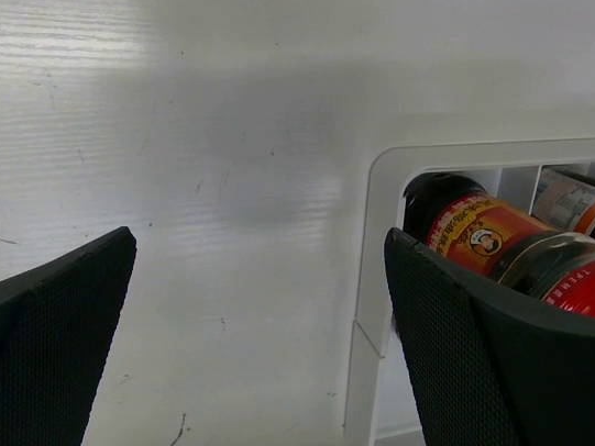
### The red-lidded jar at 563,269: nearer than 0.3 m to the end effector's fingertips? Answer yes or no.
Yes

